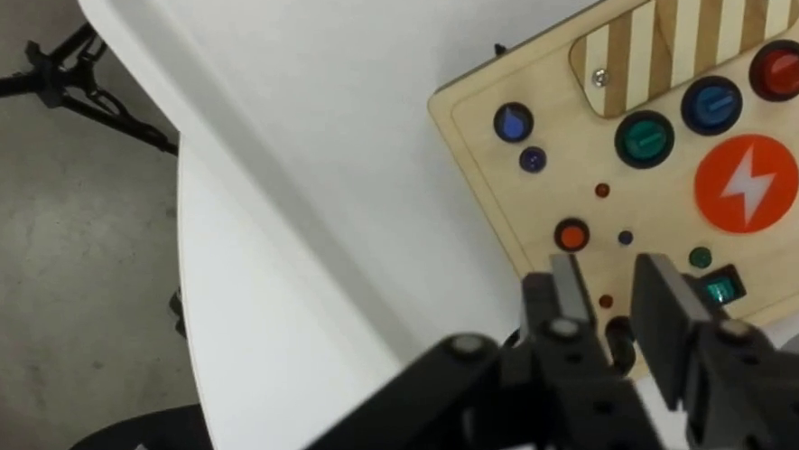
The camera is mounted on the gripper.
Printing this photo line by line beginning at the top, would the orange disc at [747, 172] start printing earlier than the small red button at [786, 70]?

No.

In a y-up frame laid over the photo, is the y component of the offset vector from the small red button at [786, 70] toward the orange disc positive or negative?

Negative.

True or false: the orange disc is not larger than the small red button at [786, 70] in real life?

False.

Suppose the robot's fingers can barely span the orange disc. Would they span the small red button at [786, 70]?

Yes.

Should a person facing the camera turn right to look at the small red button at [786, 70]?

No.

